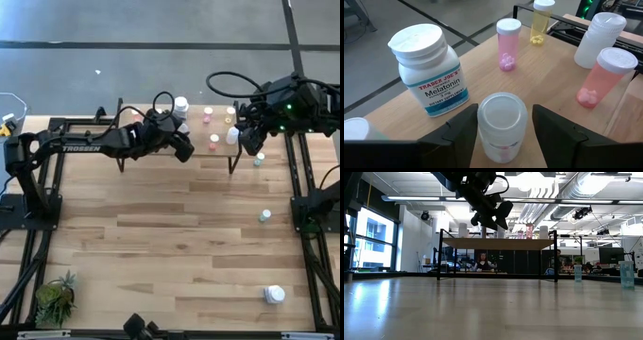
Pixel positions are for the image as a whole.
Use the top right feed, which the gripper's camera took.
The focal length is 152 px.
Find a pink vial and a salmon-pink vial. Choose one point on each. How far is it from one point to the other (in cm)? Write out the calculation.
Pink vial: at (508, 44), depth ≈ 17.6 cm
Salmon-pink vial: at (603, 77), depth ≈ 12.9 cm
Offset across the image ≈ 8.7 cm
Depth offset = 17.6 - 12.9 = 4.7 cm
Straight-line distance = sqrt(offset across the image^2 + depth offset^2) = sqrt(8.7^2 + 4.7^2) = 9.9 cm
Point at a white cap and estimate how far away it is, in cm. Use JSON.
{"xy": [502, 119], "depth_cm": 9.7}
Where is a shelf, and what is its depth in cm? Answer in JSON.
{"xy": [549, 74], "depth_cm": 19.3}
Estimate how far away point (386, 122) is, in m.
0.16
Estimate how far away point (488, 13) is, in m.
2.42
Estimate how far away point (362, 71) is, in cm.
168.9
